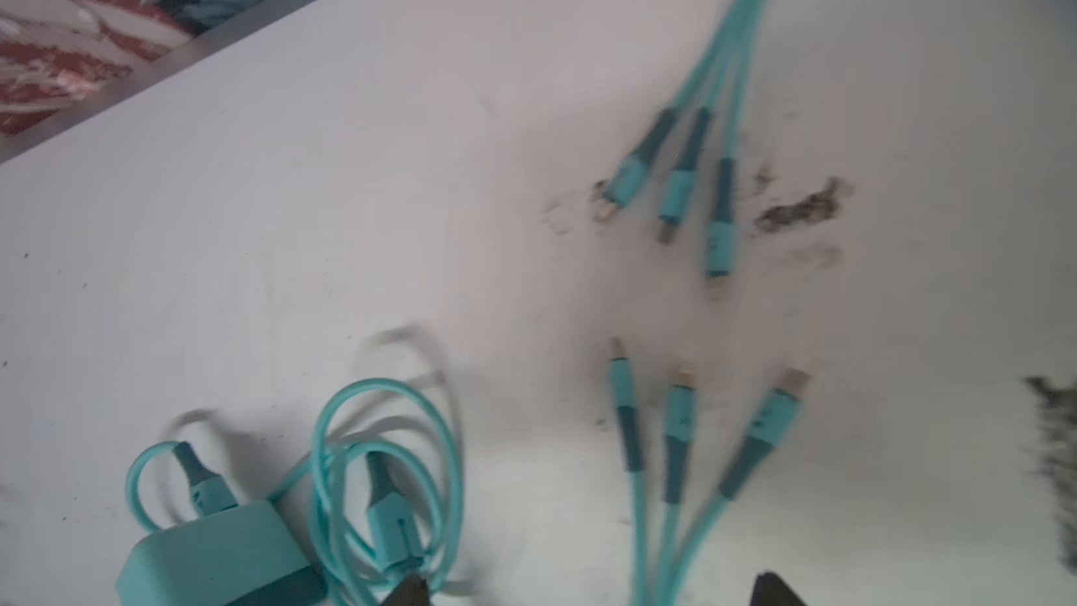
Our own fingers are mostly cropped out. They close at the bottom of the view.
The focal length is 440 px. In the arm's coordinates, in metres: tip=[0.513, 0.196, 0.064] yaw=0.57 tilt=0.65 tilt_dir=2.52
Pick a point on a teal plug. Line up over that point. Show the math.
Teal plug: at (217, 597)
Spot straight below the gripper: (627, 536)
Error right in the image ≈ -0.130 m
Error up in the image ≈ -0.020 m
Image right, in the arm's axes = (cos(yaw), sin(yaw)) = (cos(0.57), sin(0.57)) = (0.842, 0.540)
Image up, in the arm's axes = (-sin(yaw), cos(yaw)) = (-0.540, 0.842)
Move = error right × image right + error up × image up = -0.130 × (0.842, 0.540) + (-0.020) × (-0.540, 0.842) = (-0.099, -0.087) m
New position = tip + move = (0.513, 0.196) + (-0.099, -0.087) = (0.414, 0.109) m
Length of the move = √((-0.099)² + (-0.087)²) = 0.132 m
Lined up before moving (within 0.02 m)? 0.132 ≥ 0.02, so no
